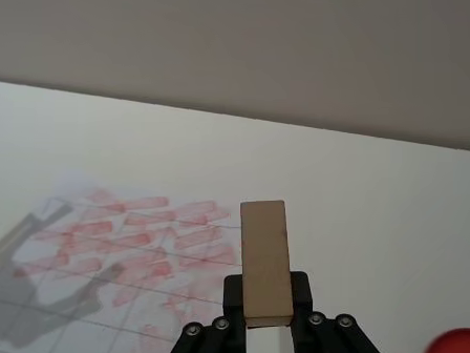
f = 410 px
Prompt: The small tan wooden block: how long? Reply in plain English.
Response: Looks like 1.9 in.

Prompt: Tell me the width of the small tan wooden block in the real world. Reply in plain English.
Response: Something like 0.7 in.

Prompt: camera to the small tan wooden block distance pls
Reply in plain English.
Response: 6.3 in or so.

